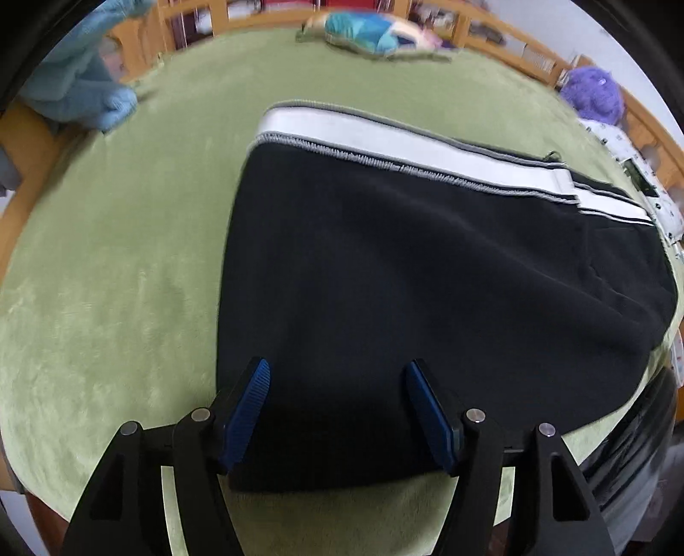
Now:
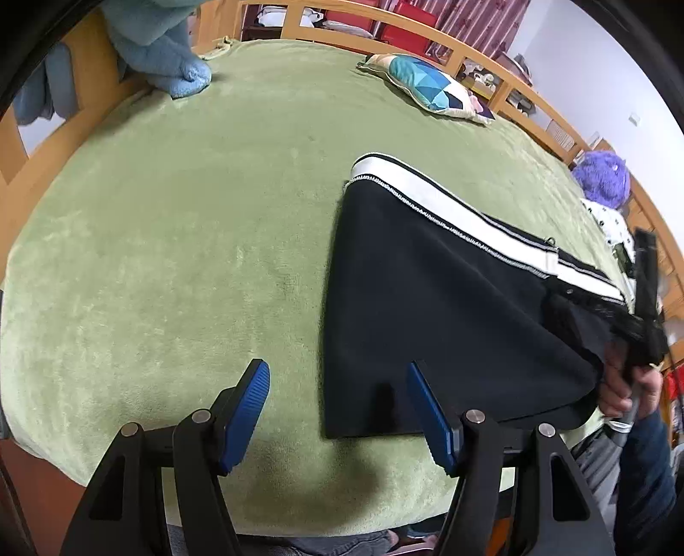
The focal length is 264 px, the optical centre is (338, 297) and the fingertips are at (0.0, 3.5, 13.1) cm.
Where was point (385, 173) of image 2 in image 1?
[292, 124]
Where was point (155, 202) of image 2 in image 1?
[79, 246]
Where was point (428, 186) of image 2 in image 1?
[358, 121]
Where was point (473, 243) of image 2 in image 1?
[440, 180]
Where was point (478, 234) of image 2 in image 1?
[447, 165]
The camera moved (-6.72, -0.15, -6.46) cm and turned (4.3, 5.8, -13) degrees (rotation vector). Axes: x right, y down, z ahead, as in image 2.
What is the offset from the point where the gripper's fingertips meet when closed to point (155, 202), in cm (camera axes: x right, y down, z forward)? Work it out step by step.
Same point in image 1: (79, 246)
Lens distortion: too large to triangulate
Depth by eye: about 19.8 cm
Right of the camera: about -17.6 cm
Down from the camera: about -9.2 cm
Offset = (right, down, depth) - fingertips = (-17.6, -9.2, 19.8) - (0.0, 3.5, 13.1) = (-17.6, -12.7, 6.7) cm
Between the fingers? no
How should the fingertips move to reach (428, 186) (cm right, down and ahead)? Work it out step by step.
Same point in image 1: (358, 121)
Lens distortion: large, but it has little effect on this depth
Without the rotation = (358, 121) rotated by (-4.3, -5.8, 13) degrees = (366, 155)
Parallax in x = 366 - 428 = -62 px
Pixels from centre = 366 - 338 = 28 px
Depth = (focal length * move right - pixels from centre * move ahead) / parallax = (264 * (-6.72) - 28 * (-6.46)) / (-62) = (-1774.08 - (-180.88)) / (-62) = -1593.2 / (-62) = 25.7 cm
Right of the camera: about 9.8 cm
Down from the camera: about -12.0 cm
Offset = (right, down, depth) - fingertips = (9.8, -12.0, 25.7) - (0.0, 3.5, 13.1) = (9.8, -15.5, 12.6) cm
Between the fingers? no
